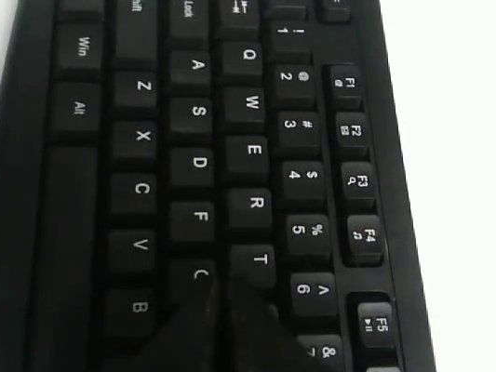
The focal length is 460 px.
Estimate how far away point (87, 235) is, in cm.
14.4
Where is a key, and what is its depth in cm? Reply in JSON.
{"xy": [137, 23], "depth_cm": 16.6}
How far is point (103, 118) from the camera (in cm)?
15.7
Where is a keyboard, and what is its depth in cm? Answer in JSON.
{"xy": [182, 143], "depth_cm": 15.7}
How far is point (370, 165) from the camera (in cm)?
15.9
